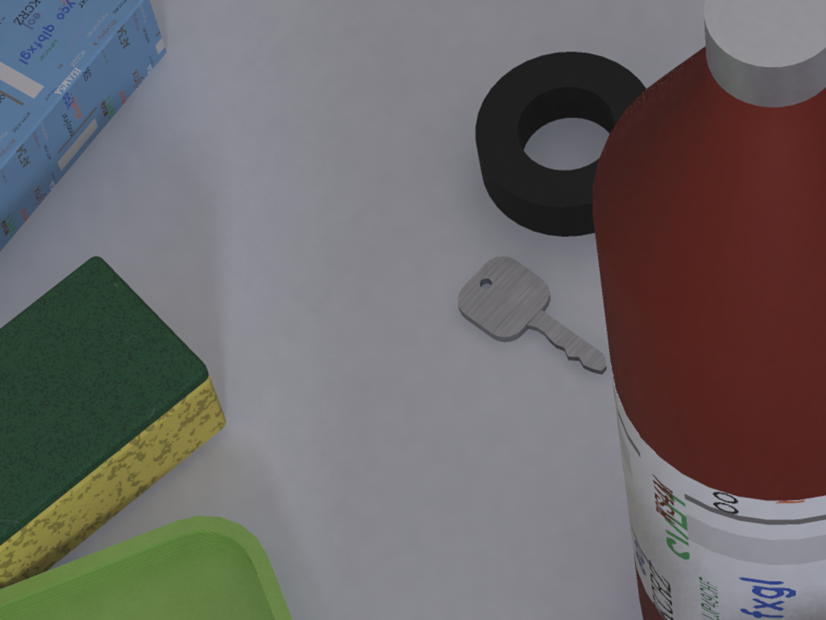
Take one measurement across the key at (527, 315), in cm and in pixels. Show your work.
Physical span ≈ 5.5 cm
Endpoints: (472, 276), (604, 370)
Span in the image = sqrt((604 - 472)^2 + (370 - 276)^2) = 162 px
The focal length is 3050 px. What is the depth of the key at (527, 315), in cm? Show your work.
Distance from the camera = focal length * physical span / span in the image = 3050 * 5.5 / 162 = 103.5 cm
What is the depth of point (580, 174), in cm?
98.5
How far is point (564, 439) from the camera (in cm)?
96.1
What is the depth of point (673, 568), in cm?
84.2
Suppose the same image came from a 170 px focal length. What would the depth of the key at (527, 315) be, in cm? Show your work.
Distance from the camera = focal length * physical span / span in the image = 170 * 5.5 / 162 = 5.8 cm
